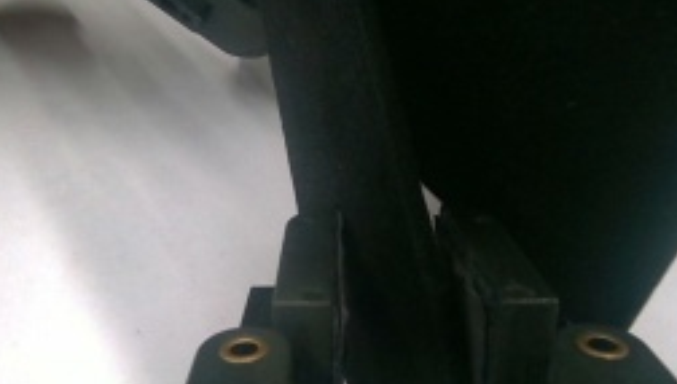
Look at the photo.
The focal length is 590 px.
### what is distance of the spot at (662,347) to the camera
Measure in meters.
0.131 meters

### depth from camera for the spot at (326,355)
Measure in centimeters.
7.0 centimeters

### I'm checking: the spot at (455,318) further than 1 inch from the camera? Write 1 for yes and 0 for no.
1

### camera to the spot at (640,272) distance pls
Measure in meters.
0.092 meters

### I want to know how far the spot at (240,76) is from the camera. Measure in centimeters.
20.7 centimeters

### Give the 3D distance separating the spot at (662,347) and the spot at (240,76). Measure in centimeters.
15.2 centimeters

